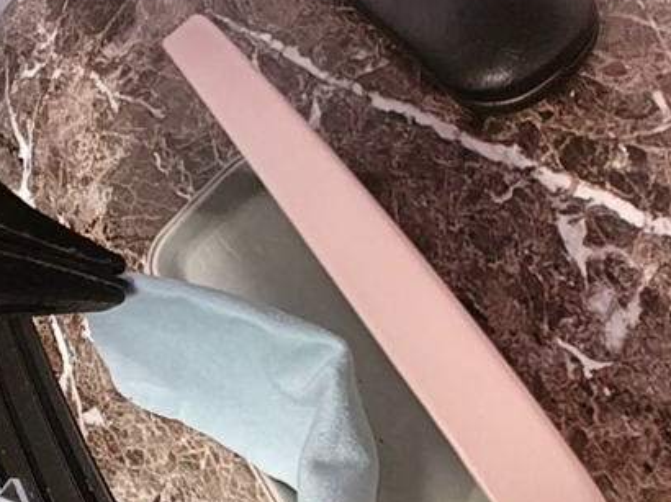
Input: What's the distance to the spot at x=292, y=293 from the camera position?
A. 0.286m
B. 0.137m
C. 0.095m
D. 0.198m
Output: D
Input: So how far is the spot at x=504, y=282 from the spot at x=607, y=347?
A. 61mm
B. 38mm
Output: B
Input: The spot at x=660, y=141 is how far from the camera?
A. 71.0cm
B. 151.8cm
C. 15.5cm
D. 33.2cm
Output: C
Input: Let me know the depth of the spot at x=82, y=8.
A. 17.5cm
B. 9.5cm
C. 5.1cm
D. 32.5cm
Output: D
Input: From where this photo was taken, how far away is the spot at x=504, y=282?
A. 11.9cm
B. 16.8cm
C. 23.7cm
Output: B
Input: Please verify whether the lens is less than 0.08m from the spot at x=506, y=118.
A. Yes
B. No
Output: B
